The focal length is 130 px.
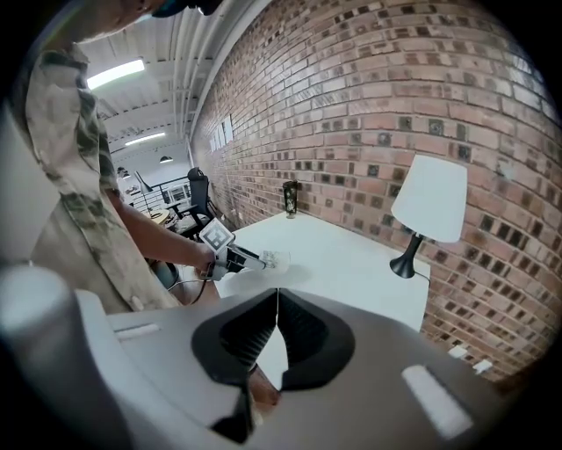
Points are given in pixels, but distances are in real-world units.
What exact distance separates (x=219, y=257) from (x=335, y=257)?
1.279 ft

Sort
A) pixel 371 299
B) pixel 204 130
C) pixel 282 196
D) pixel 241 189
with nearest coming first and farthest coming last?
pixel 371 299 → pixel 282 196 → pixel 241 189 → pixel 204 130

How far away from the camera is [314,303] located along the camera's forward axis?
80 millimetres

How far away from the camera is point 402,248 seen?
0.421 meters

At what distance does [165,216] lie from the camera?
109.8 cm

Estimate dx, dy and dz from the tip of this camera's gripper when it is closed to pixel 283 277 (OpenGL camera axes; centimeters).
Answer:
(1.6, -11.8, -30.0)

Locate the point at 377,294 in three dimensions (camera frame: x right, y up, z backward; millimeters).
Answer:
(276, -203, -302)

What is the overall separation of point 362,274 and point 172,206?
7.145 ft

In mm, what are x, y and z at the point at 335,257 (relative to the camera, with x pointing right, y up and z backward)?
(206, -124, -464)

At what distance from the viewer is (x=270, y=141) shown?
82.5 cm

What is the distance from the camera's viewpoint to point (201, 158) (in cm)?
320.0

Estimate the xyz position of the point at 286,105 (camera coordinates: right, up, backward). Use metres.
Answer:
(0.036, 0.672, -0.603)

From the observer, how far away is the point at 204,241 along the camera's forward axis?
11.74 inches

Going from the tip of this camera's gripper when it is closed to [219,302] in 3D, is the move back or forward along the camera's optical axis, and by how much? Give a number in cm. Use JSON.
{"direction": "back", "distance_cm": 3.1}

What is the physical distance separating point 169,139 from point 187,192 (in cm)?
192.6

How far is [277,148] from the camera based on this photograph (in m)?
0.799

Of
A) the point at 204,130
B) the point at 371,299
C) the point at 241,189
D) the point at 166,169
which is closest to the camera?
the point at 371,299

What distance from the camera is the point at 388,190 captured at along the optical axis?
410 mm

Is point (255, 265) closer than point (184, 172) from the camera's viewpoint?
Yes

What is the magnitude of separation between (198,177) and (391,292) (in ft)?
6.524

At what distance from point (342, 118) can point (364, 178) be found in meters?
0.268

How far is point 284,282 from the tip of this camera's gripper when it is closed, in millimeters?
308

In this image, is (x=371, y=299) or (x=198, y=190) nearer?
(x=371, y=299)

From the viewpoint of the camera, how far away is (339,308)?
0.072m

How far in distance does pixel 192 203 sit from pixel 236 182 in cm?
74.2

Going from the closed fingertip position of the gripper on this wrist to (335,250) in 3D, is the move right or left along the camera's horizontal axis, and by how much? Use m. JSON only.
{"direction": "right", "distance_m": 0.225}
